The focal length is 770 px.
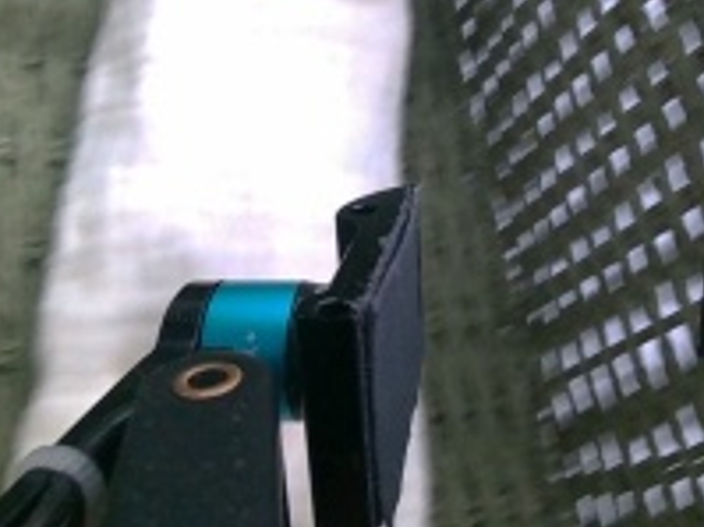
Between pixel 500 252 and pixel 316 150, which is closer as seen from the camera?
pixel 316 150

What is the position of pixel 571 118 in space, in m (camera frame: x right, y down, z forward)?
(0.056, -0.037, 0.190)

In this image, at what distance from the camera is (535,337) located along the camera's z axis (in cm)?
20.6

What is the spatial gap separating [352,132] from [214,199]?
0.04 meters

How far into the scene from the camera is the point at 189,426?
6.8 centimetres

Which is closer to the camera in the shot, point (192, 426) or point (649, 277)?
point (192, 426)

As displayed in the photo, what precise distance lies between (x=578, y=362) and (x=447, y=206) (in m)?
0.06

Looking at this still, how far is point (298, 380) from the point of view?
0.265 ft

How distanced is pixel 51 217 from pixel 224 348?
125 mm

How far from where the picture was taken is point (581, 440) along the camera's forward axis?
0.19 m

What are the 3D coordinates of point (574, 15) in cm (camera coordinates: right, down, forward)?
(5.7, -6.4, 18.9)

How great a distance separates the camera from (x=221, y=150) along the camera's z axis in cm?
19.6

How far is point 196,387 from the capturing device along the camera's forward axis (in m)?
0.07

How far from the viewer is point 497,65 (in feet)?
0.74

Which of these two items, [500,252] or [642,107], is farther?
[500,252]

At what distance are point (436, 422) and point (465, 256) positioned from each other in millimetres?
49

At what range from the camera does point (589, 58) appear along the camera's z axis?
0.18 meters

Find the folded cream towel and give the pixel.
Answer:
(228, 146)
